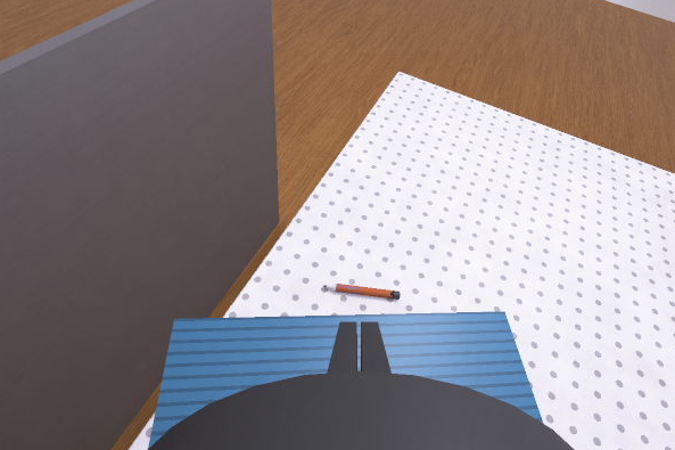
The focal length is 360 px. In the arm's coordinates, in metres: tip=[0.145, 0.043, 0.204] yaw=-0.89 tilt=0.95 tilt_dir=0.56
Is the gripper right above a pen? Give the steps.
Pen: pixel (364, 291)
Where the gripper would land, going straight down: (311, 446)
Offset right in the picture ≈ 0.053 m
Offset up in the picture ≈ 0.164 m
Picture right, in the arm's axes = (cos(yaw), sin(yaw)) = (cos(-0.89), sin(-0.89)) = (0.629, -0.777)
Picture up, in the arm's axes = (-sin(yaw), cos(yaw)) = (0.777, 0.629)
Move = offset right × picture right + offset up × picture up = 0.053 × (0.629, -0.777) + 0.164 × (0.777, 0.629) = (0.161, 0.062) m
Target = tip + move = (0.145, 0.043) + (0.161, 0.062) = (0.306, 0.105) m
Length of the move = √(0.161² + 0.062²) = 0.173 m
Lined up (within 0.02 m)? 0.173 ≥ 0.02, so no
